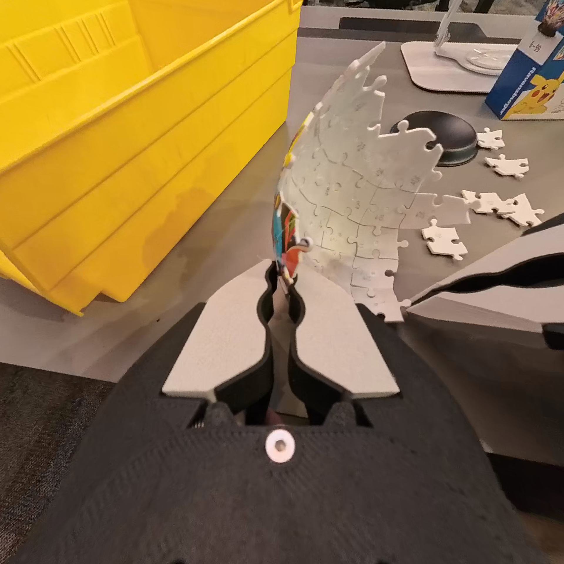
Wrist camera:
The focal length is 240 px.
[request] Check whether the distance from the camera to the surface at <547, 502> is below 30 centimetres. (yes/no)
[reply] Yes.
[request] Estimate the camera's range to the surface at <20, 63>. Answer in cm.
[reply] 20.1 centimetres.
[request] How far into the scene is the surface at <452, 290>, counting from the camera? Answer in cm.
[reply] 13.3 centimetres.
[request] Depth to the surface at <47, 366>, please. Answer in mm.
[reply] 143 millimetres.
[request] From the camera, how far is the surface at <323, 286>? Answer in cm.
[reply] 10.3 centimetres.
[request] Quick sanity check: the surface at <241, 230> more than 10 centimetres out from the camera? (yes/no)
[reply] Yes.
